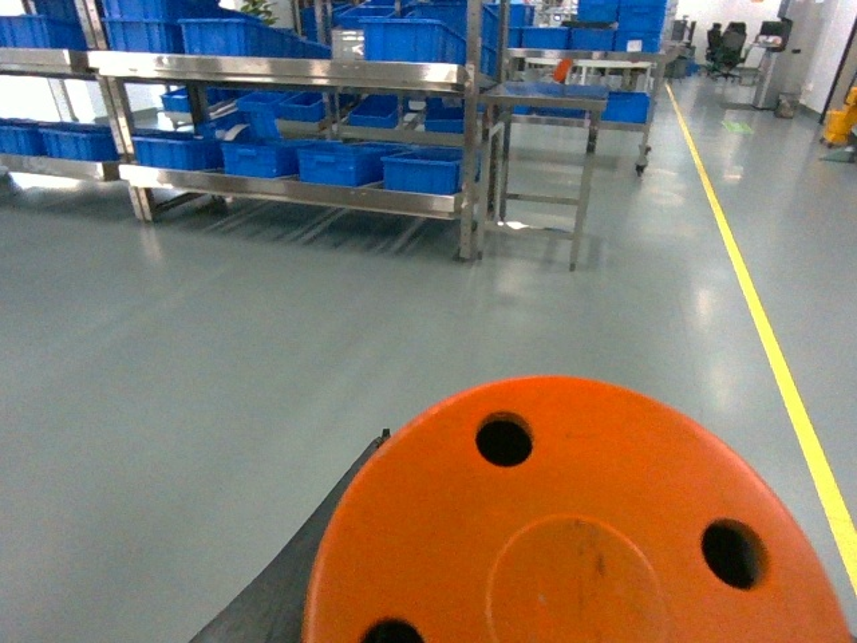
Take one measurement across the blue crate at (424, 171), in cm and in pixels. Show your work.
Physical size ≈ 35.8 cm
Endpoints: (384, 171), (461, 171)
Size in pixels = 461 - 384 = 77 px
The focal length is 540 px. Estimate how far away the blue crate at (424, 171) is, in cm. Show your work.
Depth = focal length · physical size / size in pixels = 540 · 35.8 / 77 = 251.1 cm
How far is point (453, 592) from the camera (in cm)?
6.9
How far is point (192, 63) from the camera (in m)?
2.482
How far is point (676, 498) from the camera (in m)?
0.076
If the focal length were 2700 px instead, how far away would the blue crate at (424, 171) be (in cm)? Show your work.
Depth = focal length · physical size / size in pixels = 2700 · 35.8 / 77 = 1255.3 cm
